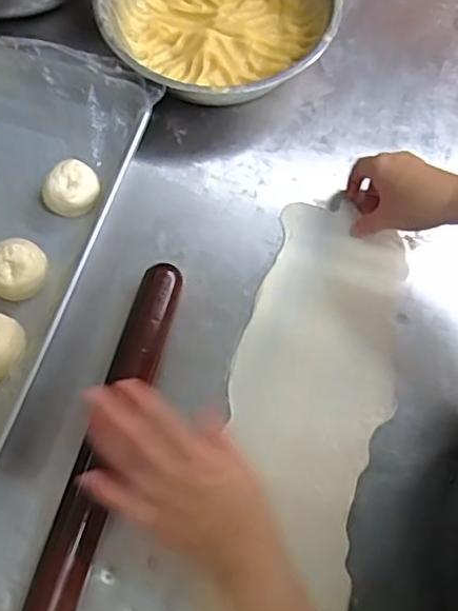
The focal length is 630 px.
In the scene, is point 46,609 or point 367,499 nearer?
point 46,609

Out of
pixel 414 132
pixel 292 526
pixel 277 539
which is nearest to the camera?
pixel 277 539

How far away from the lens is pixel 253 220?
2.112ft

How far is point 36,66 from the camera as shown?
2.073ft

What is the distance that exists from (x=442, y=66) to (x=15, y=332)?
542 millimetres

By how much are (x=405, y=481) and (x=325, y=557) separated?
0.093 metres

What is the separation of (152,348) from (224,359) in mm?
68

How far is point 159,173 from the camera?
25.96 inches

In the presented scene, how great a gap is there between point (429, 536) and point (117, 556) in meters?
0.252

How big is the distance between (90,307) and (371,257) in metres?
0.275

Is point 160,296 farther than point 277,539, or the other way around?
point 160,296

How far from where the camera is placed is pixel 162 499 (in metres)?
0.455

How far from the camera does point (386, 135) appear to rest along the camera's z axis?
2.276 ft

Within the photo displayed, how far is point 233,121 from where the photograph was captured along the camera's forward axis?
681 millimetres

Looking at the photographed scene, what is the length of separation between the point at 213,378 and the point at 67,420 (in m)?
0.134

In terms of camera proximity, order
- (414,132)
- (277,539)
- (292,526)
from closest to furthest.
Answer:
1. (277,539)
2. (292,526)
3. (414,132)

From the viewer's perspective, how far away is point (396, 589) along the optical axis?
0.530 metres

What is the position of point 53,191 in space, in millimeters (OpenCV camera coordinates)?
(-172, -112, 599)

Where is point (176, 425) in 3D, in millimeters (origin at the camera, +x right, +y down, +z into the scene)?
(-40, 84, 465)

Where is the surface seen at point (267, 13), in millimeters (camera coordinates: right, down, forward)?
(43, -336, 705)

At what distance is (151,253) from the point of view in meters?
0.624

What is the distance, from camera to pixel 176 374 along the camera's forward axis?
568mm
